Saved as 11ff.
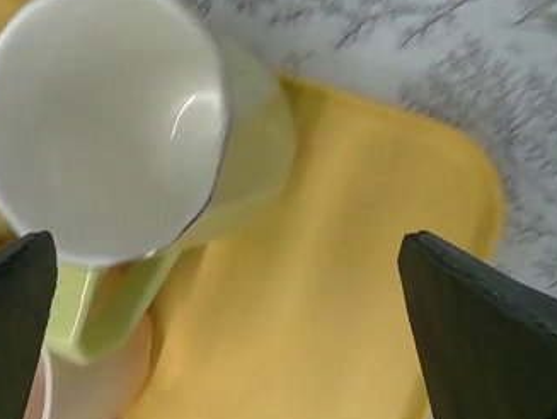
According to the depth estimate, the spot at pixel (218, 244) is 0.293m from the camera.
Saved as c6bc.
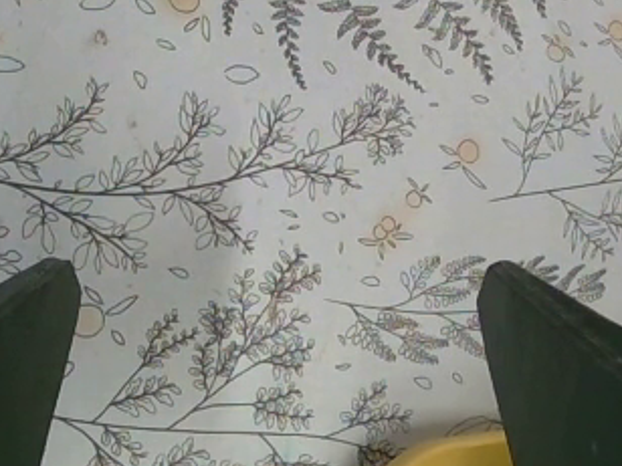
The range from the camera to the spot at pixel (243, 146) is 0.227m.
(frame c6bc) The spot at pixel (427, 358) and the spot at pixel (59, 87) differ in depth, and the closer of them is the spot at pixel (59, 87).
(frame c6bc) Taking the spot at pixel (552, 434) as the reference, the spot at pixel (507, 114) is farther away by 0.156m.
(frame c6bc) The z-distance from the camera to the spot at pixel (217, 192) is 0.223m.
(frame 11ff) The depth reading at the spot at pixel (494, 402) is 0.102m.
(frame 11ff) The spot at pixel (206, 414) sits 0.295m from the camera.
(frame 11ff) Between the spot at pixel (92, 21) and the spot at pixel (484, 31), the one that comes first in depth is the spot at pixel (92, 21).
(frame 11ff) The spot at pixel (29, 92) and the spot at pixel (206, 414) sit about 0.162m from each other.
